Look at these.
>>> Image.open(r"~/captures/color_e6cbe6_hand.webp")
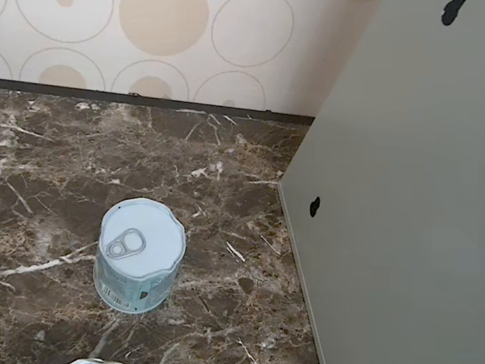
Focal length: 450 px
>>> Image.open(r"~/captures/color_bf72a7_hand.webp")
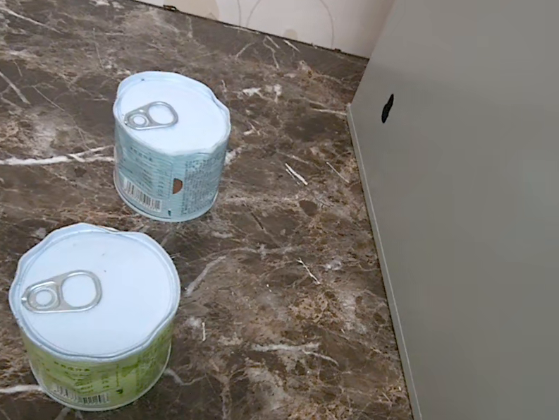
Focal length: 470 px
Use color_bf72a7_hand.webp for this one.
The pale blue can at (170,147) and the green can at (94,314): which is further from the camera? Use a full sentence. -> Looking at the pale blue can at (170,147) and the green can at (94,314), the one further back is the pale blue can.
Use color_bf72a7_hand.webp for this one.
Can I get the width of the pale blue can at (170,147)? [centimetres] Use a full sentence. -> A gripper closing on the pale blue can at (170,147) needs an opening of about 7.1 centimetres.
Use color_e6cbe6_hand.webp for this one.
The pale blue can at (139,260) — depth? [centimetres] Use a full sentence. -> The z-distance from the camera to the pale blue can at (139,260) is 37.4 centimetres.
